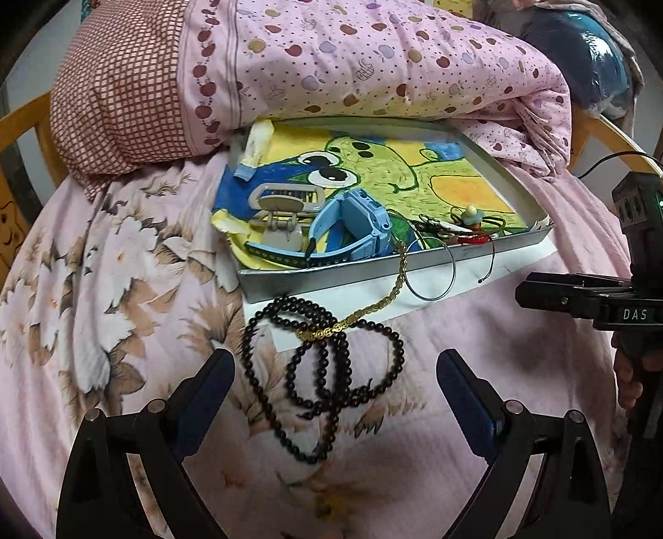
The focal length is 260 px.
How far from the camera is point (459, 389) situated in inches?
3.26

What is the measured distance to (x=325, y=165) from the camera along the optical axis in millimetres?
289

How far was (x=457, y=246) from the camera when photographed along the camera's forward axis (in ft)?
0.60

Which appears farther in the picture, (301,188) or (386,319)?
(301,188)

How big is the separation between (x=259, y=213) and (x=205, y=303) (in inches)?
3.63

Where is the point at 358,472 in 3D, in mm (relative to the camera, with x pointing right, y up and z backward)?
(15, -109, -107)

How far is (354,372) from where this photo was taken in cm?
14.7

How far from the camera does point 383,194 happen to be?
261 millimetres

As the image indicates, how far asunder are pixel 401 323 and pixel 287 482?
4.95 inches

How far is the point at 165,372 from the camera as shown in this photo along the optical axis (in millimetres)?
128

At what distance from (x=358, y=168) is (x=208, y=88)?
197 mm

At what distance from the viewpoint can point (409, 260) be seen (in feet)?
0.59

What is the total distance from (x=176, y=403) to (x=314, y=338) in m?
0.10

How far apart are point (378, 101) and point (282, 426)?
13.28 inches

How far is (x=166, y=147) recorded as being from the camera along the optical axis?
9.71 inches

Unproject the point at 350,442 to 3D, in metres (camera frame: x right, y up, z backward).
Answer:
(0.010, -0.095, -0.119)

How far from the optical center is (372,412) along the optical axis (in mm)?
130

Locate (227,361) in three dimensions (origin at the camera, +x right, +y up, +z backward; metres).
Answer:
(-0.045, -0.040, -0.101)

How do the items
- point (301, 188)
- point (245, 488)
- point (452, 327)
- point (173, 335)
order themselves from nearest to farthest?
point (245, 488)
point (173, 335)
point (452, 327)
point (301, 188)

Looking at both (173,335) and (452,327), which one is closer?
(173,335)

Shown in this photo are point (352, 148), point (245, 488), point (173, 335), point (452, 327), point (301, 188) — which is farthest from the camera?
point (352, 148)

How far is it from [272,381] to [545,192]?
0.46m

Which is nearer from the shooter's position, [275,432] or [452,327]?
[275,432]
